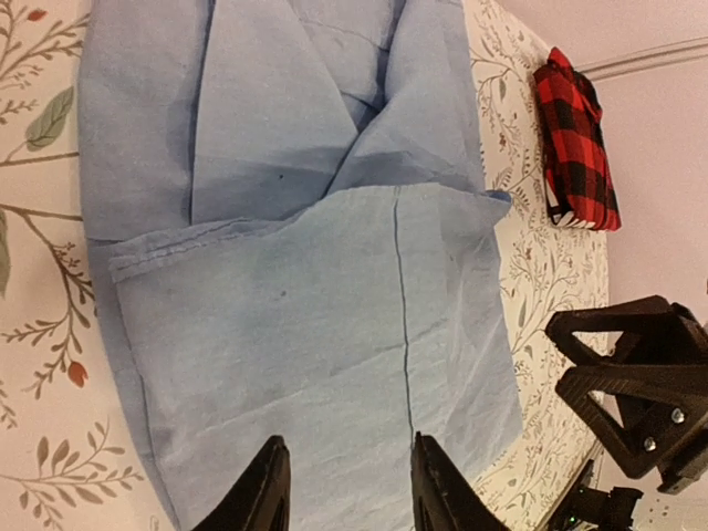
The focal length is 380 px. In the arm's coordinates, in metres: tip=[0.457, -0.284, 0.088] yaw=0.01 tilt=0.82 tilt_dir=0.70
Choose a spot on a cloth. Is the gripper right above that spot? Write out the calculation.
Cloth: pixel (259, 343)
Going straight down, the gripper lands at: (248, 390)
Error right in the picture ≈ 0.005 m
Error up in the picture ≈ 0.020 m
Picture right, in the arm's axes = (cos(yaw), sin(yaw)) = (cos(0.01), sin(0.01)) = (1.000, 0.010)
Picture up, in the arm's axes = (-sin(yaw), cos(yaw)) = (-0.010, 1.000)
Move = error right * picture right + error up * picture up = 0.005 * (1.000, 0.010) + 0.020 * (-0.010, 1.000) = (0.005, 0.020) m
Target = tip + move = (0.457, -0.284) + (0.005, 0.020) = (0.462, -0.264) m
Length of the move = sqrt(0.005^2 + 0.020^2) = 0.021 m
Lined up (within 0.02 m)? 0.021 >= 0.02, so no
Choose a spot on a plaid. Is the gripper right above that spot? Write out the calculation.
Plaid: pixel (581, 199)
Going straight down, the gripper lands at: (248, 390)
Error right in the picture ≈ 0.355 m
Error up in the picture ≈ 0.126 m
Picture right, in the arm's axes = (cos(yaw), sin(yaw)) = (cos(0.01), sin(0.01)) = (1.000, 0.010)
Picture up, in the arm's axes = (-sin(yaw), cos(yaw)) = (-0.010, 1.000)
Move = error right * picture right + error up * picture up = 0.355 * (1.000, 0.010) + 0.126 * (-0.010, 1.000) = (0.354, 0.130) m
Target = tip + move = (0.457, -0.284) + (0.354, 0.130) = (0.811, -0.154) m
Length of the move = sqrt(0.354^2 + 0.130^2) = 0.377 m
Lined up (within 0.02 m)? 0.377 >= 0.02, so no
